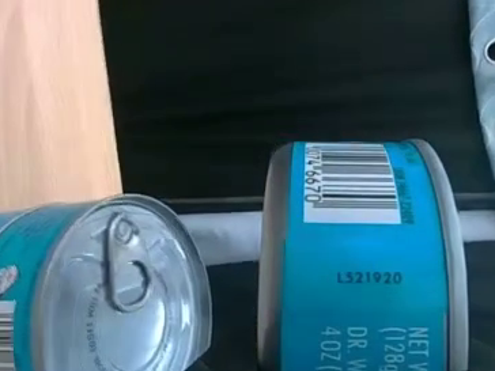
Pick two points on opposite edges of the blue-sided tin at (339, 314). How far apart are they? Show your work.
Actual span ~ 3.6 cm
Edge pixels: (259, 314), (465, 314)
Apparent span = 465 - 259 = 206 px
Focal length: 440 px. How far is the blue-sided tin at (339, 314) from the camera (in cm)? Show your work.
Depth = focal length * actual span / apparent span = 440 * 3.6 / 206 = 7.7 cm
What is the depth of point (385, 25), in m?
0.945
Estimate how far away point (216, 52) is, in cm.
109.1
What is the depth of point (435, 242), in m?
0.079
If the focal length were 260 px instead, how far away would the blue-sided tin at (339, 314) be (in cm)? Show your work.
Depth = focal length * actual span / apparent span = 260 * 3.6 / 206 = 4.5 cm
